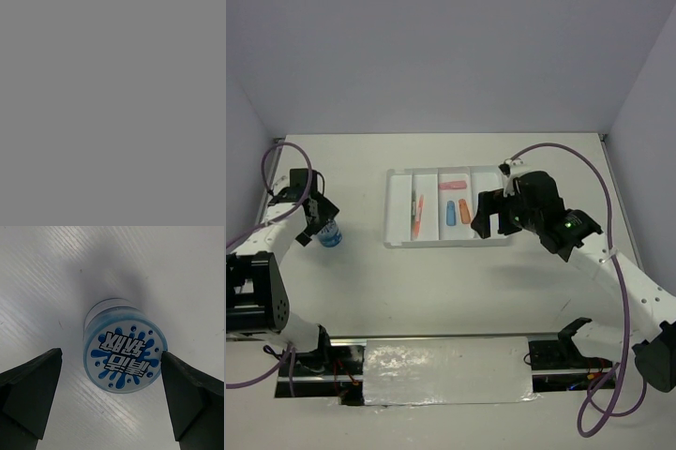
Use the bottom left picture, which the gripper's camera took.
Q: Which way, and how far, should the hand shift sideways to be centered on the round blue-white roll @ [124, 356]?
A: Estimate: 0.011 m right.
